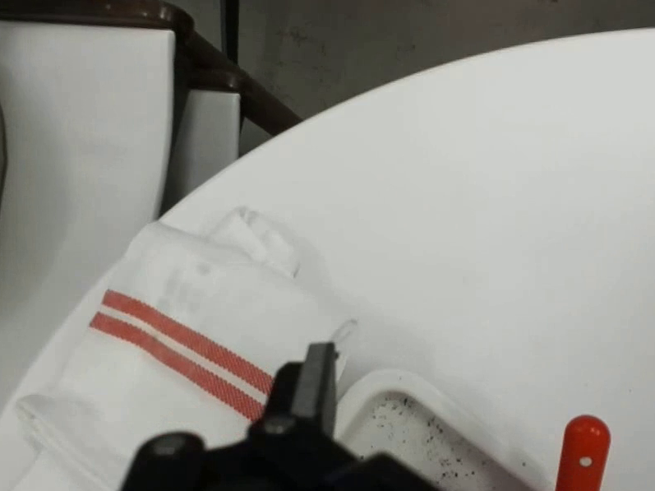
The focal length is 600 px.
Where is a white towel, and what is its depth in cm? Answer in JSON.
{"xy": [206, 319], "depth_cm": 32.3}
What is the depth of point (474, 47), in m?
1.160
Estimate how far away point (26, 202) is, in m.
0.620
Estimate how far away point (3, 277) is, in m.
0.622
